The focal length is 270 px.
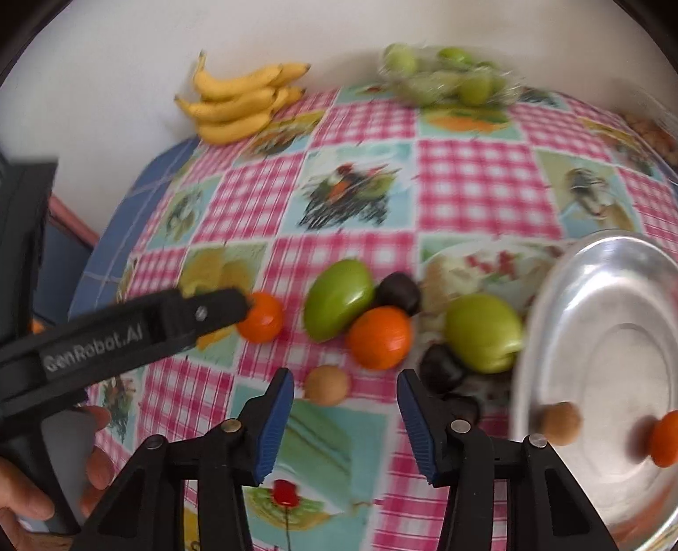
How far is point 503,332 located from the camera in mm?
113

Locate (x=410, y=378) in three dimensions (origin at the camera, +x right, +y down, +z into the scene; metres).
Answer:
(0.029, 0.041, 0.100)

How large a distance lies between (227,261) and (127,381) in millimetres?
190

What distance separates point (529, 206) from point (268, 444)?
0.24 meters

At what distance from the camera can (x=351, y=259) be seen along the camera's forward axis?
170mm

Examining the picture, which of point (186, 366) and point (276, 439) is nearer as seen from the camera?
point (276, 439)

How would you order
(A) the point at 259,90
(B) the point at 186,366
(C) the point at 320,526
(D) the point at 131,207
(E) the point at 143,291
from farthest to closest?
(D) the point at 131,207
(A) the point at 259,90
(E) the point at 143,291
(B) the point at 186,366
(C) the point at 320,526

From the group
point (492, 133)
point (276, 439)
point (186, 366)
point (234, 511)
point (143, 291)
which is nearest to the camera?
point (234, 511)

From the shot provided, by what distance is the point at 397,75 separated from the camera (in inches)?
10.00

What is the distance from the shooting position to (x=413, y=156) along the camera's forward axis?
0.24m

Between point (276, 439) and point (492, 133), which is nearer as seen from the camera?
point (276, 439)

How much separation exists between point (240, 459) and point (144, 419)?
0.23m

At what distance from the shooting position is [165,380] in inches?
8.09

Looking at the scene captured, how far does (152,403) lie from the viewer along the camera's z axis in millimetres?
198

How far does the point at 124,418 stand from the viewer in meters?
0.20

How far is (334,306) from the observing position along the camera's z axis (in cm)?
15.6

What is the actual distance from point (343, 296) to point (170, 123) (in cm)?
65.9

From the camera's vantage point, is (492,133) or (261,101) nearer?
(492,133)

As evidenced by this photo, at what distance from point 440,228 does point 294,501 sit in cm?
22.2

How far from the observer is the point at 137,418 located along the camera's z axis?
19.5 cm

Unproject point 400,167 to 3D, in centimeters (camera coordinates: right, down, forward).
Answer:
(5.8, -10.4, 24.0)

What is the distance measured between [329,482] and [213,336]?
0.15 meters

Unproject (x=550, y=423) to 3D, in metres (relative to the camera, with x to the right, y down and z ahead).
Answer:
(0.116, 0.077, 0.097)
